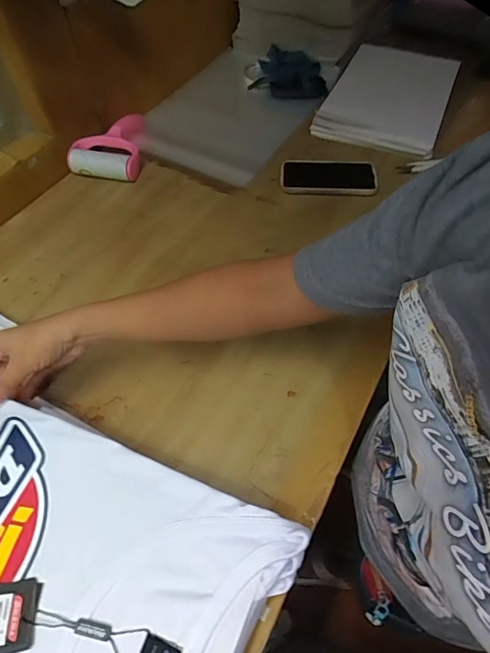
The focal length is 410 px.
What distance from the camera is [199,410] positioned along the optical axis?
0.480 metres

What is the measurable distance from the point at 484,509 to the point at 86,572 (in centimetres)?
31.4

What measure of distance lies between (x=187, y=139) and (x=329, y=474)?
66.3 cm

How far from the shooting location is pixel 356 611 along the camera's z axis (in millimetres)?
1052

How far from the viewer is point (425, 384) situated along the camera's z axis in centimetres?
27.4

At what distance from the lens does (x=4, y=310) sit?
0.560 metres

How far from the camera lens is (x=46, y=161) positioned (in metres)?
0.665

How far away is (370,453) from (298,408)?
101 millimetres

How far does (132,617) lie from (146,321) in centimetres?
24.8

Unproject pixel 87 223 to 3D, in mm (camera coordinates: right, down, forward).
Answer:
(-246, -161, 641)

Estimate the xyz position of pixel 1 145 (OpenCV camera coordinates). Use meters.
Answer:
(-0.390, -0.291, 0.658)

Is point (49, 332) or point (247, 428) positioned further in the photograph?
point (247, 428)

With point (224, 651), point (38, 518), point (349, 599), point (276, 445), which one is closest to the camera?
point (224, 651)

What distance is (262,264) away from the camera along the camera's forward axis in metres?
0.398

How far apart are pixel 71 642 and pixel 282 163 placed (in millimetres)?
689

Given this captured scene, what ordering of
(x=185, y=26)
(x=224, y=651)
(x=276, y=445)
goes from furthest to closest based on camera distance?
1. (x=185, y=26)
2. (x=276, y=445)
3. (x=224, y=651)

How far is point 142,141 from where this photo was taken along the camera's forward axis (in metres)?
0.739

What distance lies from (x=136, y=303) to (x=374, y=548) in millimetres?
367

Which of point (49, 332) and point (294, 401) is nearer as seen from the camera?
point (49, 332)

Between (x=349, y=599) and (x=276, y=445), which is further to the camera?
(x=349, y=599)

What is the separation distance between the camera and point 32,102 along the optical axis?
0.658 metres

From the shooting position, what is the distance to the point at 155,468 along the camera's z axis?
0.392 m

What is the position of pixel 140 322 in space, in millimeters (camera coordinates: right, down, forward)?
(-103, -4, 403)
